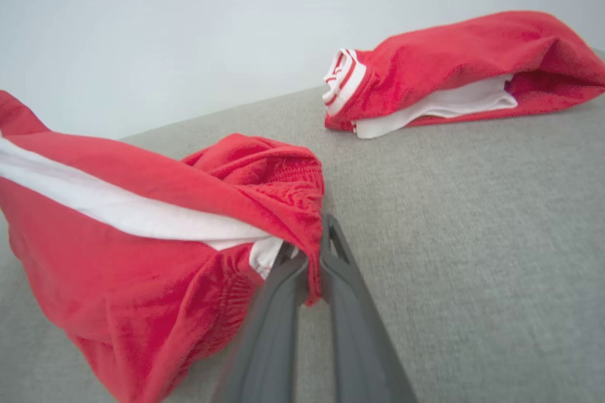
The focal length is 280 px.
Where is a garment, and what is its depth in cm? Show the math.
Pixel: (519, 43)
Opposite edges: (329, 87), (593, 53)
Apparent size = sqrt((593 - 329)^2 + (87 - 53)^2) = 266 px
Actual size: about 17.8 cm
Distance = focal length * actual size / apparent size = 280 * 17.8 / 266 = 18.7 cm
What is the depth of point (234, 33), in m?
0.458
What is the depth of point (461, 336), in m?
0.118
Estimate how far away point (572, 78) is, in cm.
18.8
